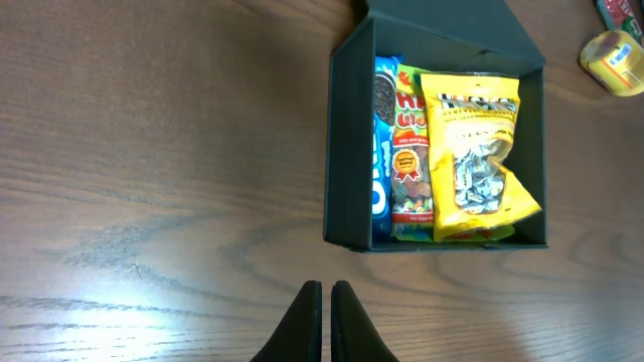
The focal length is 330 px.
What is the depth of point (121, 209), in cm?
24.8
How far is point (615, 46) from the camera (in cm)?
42.6
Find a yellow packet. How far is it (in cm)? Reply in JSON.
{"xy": [484, 201], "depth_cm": 30.6}
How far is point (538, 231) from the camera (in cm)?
32.0
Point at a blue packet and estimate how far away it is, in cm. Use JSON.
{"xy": [385, 63], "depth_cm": 29.1}
